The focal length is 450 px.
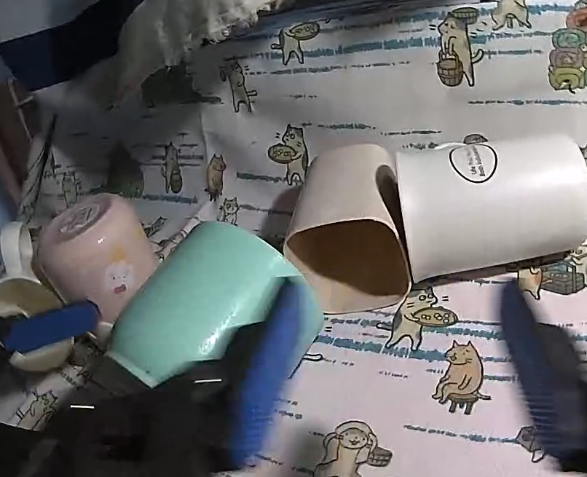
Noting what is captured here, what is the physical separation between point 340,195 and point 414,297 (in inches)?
3.04

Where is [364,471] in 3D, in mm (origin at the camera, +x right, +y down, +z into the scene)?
(26, 109, 187)

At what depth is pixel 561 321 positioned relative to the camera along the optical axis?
8.26 inches

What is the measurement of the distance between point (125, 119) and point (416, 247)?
0.379 m

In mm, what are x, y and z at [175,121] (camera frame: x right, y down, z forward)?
(-124, -114, 436)

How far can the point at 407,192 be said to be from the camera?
0.231 metres

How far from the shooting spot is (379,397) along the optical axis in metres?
0.218

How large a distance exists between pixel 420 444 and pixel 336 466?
41 millimetres

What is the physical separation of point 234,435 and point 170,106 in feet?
1.346

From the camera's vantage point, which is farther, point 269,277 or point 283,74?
point 283,74

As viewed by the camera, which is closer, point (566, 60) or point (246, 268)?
point (246, 268)

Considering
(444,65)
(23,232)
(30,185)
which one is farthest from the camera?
(30,185)

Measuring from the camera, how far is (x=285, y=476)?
197 mm

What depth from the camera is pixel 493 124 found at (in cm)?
27.9

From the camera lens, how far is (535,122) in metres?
0.262

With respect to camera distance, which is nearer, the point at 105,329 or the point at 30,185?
the point at 105,329

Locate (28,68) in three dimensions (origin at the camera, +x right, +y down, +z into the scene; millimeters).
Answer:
(-308, -167, 412)

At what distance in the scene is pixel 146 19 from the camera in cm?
26.2

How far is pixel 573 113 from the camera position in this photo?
9.61 inches

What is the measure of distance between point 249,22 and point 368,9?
0.385 ft

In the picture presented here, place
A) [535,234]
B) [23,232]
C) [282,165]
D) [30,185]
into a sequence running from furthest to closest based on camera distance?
[30,185], [282,165], [23,232], [535,234]

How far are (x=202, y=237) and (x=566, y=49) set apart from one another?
0.799 feet

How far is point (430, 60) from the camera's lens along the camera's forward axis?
0.279 m
